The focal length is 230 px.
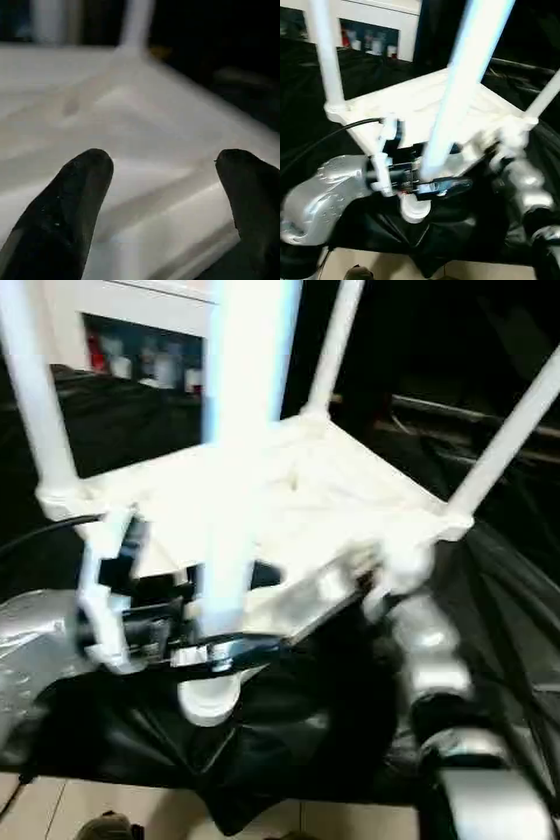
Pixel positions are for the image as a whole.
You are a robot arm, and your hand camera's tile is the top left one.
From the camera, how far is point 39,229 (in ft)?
0.22

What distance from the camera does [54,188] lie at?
0.261ft

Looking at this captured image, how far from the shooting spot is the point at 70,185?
81mm

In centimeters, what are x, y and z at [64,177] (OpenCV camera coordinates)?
(-2.7, 1.4, 8.4)

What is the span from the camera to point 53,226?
6.8 cm

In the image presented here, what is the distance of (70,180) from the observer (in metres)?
0.08

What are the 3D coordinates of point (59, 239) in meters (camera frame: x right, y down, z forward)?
(-0.023, 0.029, 0.066)

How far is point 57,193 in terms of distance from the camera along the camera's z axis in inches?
3.04

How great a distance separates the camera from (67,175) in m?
0.09

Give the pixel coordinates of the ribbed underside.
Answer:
(136,116)

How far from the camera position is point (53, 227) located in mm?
67
